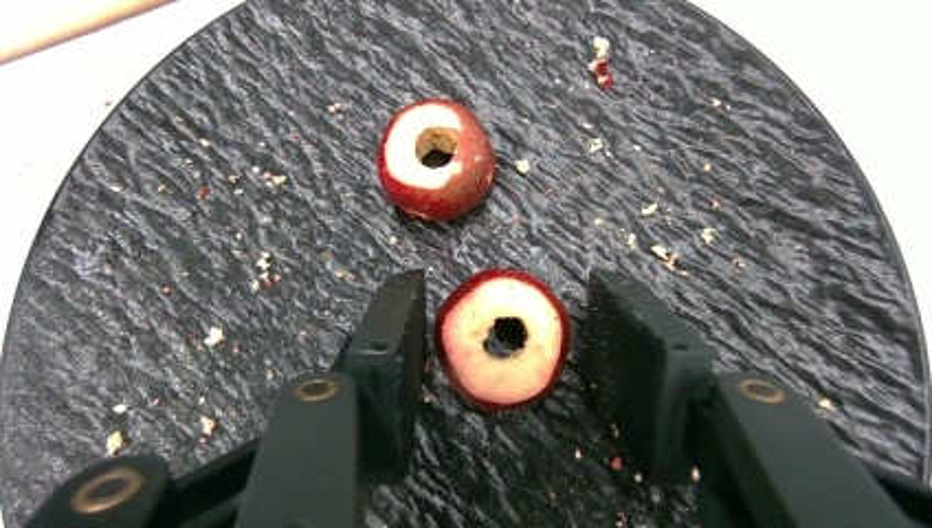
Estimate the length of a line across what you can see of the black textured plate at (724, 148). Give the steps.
Real size ≈ 20.7 cm
Opposite edges: (29, 262), (900, 262)
Size in the image = 900 - 29 = 871 px
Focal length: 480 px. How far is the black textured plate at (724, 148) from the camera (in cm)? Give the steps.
Distance = focal length * real size / size in the image = 480 * 20.7 / 871 = 11.4 cm
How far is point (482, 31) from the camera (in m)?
0.13
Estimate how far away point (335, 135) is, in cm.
13.3
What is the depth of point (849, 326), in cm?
10.4
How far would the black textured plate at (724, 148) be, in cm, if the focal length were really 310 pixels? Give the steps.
Distance = focal length * real size / size in the image = 310 * 20.7 / 871 = 7.4 cm
